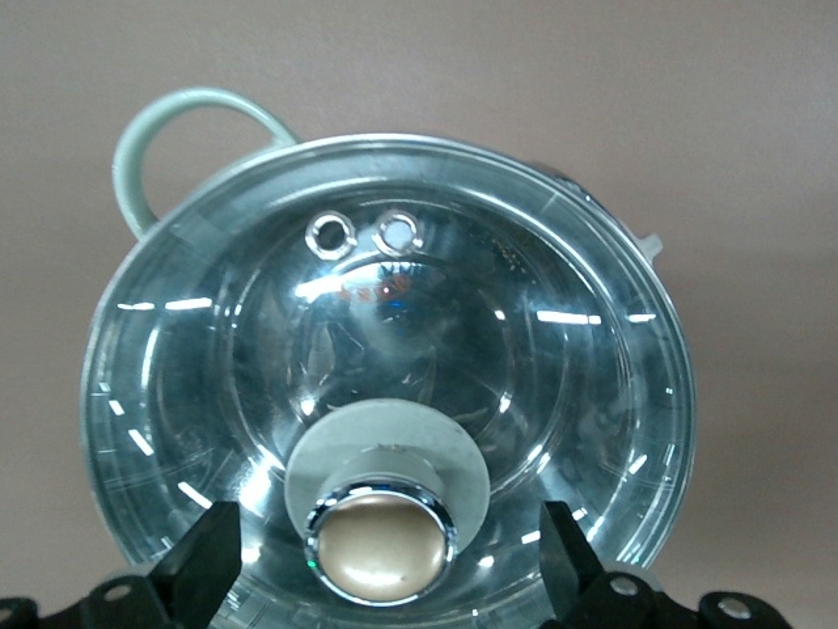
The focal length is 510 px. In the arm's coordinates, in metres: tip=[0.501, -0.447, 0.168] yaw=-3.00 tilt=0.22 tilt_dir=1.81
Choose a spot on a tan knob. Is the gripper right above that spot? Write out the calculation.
Tan knob: pixel (382, 547)
Going straight down, the gripper lands at: (391, 512)
Gap right in the image ≈ -0.002 m
Gap up in the image ≈ 0.003 m
Image right, in the arm's axes = (cos(yaw), sin(yaw)) = (cos(-3.00), sin(-3.00)) = (-0.990, -0.141)
Image up, in the arm's axes = (-sin(yaw), cos(yaw)) = (0.141, -0.990)
Move = gap right · image right + gap up · image up = -0.002 · (-0.990, -0.141) + 0.003 · (0.141, -0.990) = (0.002, -0.003) m
Goal = tip + move = (0.501, -0.447) + (0.002, -0.003) = (0.503, -0.450) m
Length of the move = √(0.002² + (-0.003)²) = 0.004 m
Lined up (within 0.02 m)? 0.004 < 0.02, so yes
